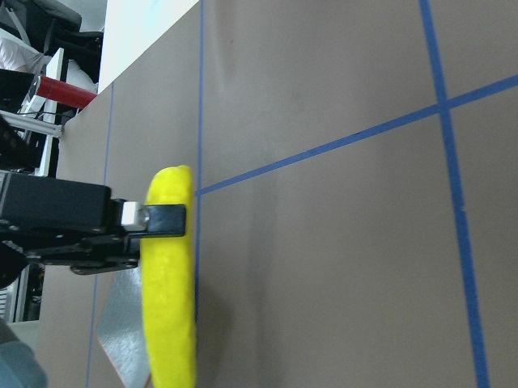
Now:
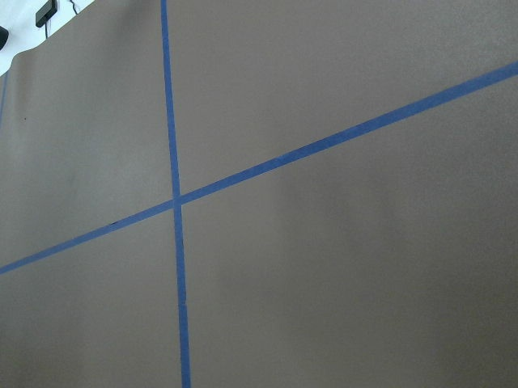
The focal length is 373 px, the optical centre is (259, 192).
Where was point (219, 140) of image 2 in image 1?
[502, 33]
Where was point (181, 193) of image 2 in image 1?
[449, 96]
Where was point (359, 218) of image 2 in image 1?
out of view
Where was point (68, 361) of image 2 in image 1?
[316, 261]
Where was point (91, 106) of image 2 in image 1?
[310, 19]
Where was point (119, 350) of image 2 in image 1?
[379, 252]
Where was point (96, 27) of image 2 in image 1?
out of view
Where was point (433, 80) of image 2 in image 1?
out of view
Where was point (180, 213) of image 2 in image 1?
[448, 117]
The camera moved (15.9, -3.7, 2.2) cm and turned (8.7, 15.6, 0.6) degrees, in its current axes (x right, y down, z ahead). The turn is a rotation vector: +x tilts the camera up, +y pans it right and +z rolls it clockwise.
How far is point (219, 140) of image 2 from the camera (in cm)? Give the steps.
In image 1: (502, 33)
Lens distortion: small
Without the rotation = (502, 33) rotated by (-8.7, -15.6, -0.6) degrees = (368, 109)
Parallax in x = 368 - 219 = 149 px
Pixels from centre = 368 - 259 = 109 px
Depth = (focal length * move right - pixels from centre * move ahead) / parallax = (373 * 15.9 - 109 * 2.2) / 149 = (5930.7 - 239.8) / 149 = 5690.9 / 149 = 38.2 cm
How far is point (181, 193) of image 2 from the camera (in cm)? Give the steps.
In image 1: (449, 96)
Lens distortion: small
Without the rotation = (449, 96) rotated by (-8.7, -15.6, -0.6) degrees = (330, 159)
Parallax in x = 330 - 181 = 149 px
Pixels from centre = 330 - 259 = 71 px
Depth = (focal length * move right - pixels from centre * move ahead) / parallax = (373 * 15.9 - 71 * 2.2) / 149 = (5930.7 - 156.2) / 149 = 5774.5 / 149 = 38.8 cm
